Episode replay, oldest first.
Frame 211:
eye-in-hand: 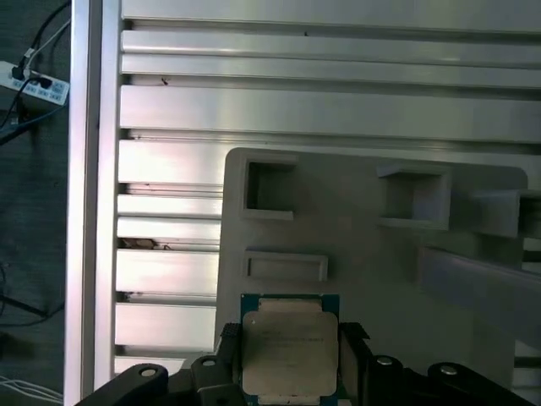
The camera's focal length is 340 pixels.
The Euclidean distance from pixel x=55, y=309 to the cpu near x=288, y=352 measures 1.178 m.
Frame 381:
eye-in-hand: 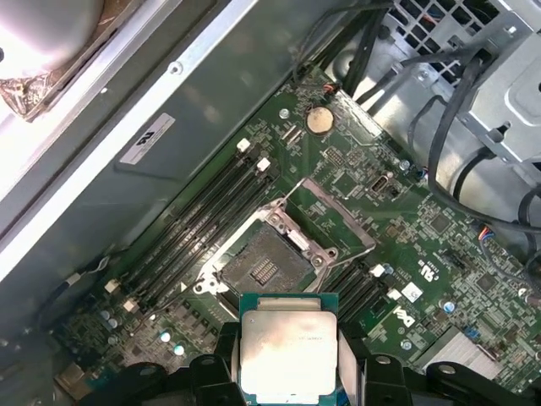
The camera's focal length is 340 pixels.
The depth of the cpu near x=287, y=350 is 0.150 m.
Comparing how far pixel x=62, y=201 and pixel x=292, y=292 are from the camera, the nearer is pixel x=62, y=201.
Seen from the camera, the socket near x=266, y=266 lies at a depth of 0.264 m.
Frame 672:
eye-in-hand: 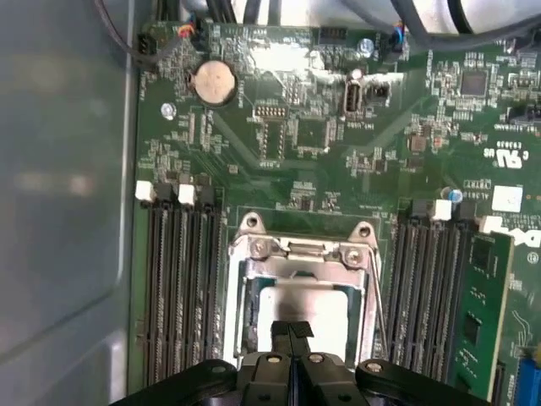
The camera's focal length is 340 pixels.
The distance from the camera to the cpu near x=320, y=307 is 0.165 m.
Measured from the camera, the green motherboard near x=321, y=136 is 0.167 m away.
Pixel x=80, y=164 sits 0.136 m from the camera.
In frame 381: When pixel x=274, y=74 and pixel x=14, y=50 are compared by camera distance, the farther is pixel x=14, y=50.
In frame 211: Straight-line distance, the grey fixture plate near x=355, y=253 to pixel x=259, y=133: 0.110 m.
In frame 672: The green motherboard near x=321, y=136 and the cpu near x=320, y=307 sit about 0.085 m from each other.
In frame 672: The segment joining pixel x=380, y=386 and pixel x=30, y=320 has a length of 0.119 m.
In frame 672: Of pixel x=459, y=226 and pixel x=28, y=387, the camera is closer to pixel x=28, y=387.
